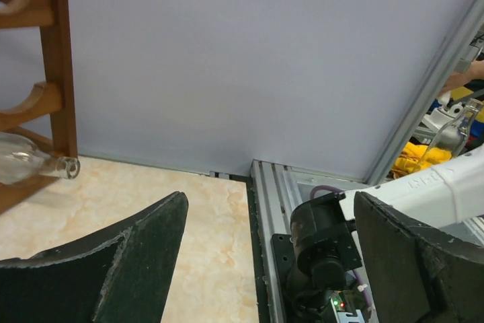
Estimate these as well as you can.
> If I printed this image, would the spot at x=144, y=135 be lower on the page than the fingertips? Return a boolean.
False
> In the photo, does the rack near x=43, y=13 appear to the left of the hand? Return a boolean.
True
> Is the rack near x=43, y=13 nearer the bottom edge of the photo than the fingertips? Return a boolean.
False
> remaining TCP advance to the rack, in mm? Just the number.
251
